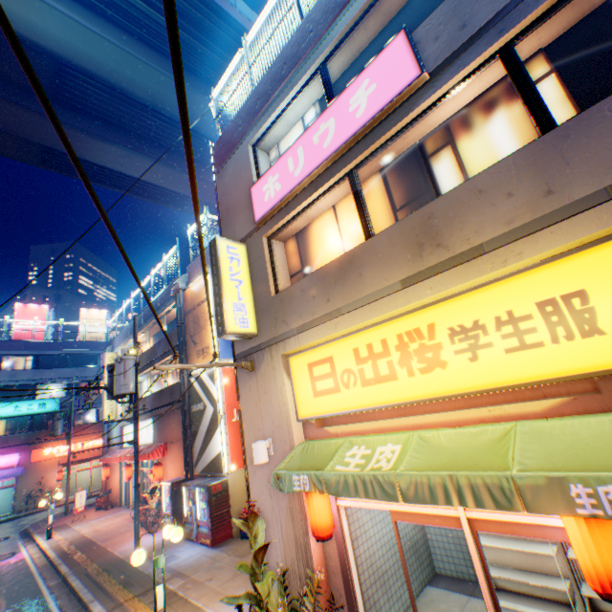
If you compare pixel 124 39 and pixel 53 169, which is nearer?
pixel 124 39

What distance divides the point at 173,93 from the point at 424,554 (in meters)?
25.4

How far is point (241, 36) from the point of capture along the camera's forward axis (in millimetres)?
18766

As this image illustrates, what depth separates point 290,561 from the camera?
5.99 metres

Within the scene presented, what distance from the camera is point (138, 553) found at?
6.53m

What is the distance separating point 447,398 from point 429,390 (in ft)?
0.84

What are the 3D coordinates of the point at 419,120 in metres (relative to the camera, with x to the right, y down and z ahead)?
(1.88, -3.09, 5.08)

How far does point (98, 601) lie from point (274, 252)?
1123cm

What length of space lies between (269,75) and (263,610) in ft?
39.5

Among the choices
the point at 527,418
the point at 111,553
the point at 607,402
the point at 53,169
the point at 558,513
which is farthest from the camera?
the point at 53,169

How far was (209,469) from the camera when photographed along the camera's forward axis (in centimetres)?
1312

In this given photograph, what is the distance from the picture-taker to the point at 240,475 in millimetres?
12789

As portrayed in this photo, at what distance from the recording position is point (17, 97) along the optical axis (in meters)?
18.5

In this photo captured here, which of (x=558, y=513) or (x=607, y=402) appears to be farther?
(x=607, y=402)

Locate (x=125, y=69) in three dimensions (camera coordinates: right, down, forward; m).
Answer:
(-10.39, -13.64, 17.64)

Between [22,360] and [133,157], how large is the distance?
24.5 m

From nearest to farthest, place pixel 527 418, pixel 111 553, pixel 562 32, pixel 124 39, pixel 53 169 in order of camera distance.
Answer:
pixel 527 418 → pixel 562 32 → pixel 111 553 → pixel 124 39 → pixel 53 169

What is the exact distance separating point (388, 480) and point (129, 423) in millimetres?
23305

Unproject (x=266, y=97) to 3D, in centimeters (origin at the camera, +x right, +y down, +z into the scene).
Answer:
(-106, -556, 814)

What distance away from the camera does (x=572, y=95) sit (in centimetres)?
408

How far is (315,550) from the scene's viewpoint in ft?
18.7

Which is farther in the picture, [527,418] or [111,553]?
[111,553]

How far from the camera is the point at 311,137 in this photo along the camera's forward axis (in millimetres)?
6520
